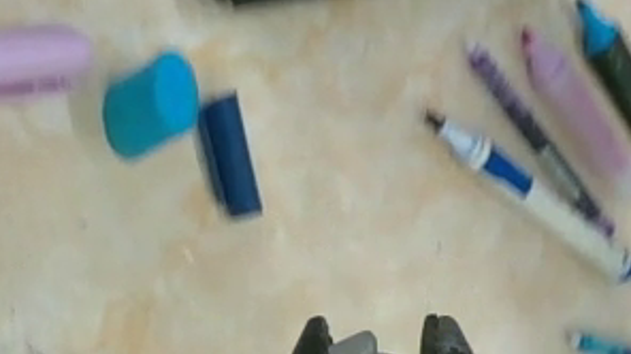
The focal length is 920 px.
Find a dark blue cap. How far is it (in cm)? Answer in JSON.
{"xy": [220, 116], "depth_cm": 30.2}
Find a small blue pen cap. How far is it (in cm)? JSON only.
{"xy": [152, 99], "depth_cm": 26.3}
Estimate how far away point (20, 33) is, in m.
0.25
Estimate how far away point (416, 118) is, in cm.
37.9
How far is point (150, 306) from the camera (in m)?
0.28
